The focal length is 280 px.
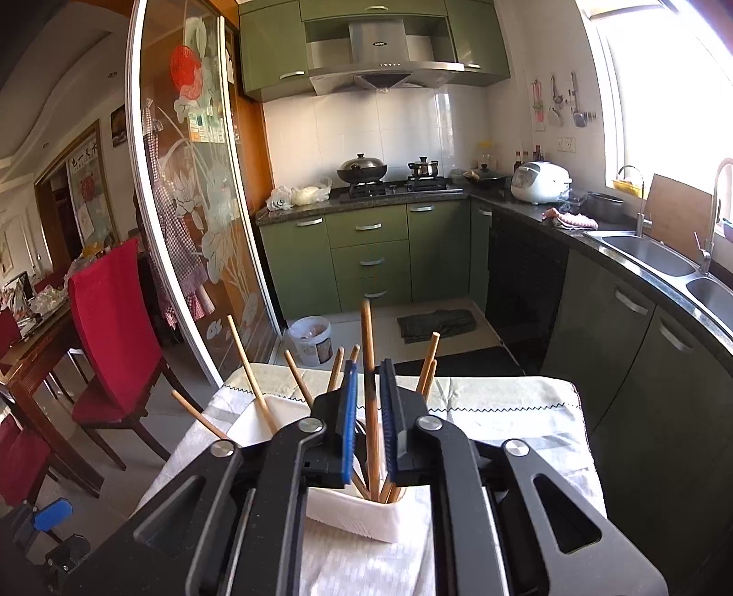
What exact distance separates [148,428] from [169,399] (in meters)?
0.26

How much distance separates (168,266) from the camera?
2.366 feet

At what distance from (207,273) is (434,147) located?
1785 millimetres

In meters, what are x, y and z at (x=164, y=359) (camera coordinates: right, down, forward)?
(-0.974, 0.275, 1.106)

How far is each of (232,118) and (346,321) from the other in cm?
148.5

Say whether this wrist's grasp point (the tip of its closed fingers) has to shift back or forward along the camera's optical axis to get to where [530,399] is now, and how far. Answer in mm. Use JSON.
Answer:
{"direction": "forward", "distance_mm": 222}

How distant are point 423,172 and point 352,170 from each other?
0.47 m

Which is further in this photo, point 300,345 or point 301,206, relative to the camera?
point 301,206

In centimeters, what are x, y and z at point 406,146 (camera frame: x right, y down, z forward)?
(31.0, -115.2, 185.1)

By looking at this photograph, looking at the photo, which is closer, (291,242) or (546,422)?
(546,422)

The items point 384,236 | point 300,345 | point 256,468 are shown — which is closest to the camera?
point 256,468

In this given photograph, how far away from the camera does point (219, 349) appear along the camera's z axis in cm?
101.8

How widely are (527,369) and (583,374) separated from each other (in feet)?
1.46

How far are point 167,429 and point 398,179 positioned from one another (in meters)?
2.26

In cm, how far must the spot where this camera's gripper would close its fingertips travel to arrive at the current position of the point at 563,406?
36.9

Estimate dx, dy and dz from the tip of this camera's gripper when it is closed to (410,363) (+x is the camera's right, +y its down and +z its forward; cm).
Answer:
(25.0, 29.6, 137.8)

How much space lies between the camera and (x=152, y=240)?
0.66 meters

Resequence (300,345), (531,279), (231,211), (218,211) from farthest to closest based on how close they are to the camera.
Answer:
1. (300,345)
2. (231,211)
3. (218,211)
4. (531,279)

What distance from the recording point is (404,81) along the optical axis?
1.47 meters

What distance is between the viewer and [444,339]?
63.80 inches

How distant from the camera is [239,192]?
4.416ft

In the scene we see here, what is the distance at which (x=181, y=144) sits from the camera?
775 millimetres

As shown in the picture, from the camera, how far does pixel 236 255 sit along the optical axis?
1297 millimetres

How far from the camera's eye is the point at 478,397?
0.38 m

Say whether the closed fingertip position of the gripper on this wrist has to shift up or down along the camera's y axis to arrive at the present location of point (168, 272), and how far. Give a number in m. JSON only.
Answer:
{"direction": "up", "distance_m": 0.131}

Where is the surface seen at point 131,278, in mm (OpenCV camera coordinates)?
(-931, -97, 845)
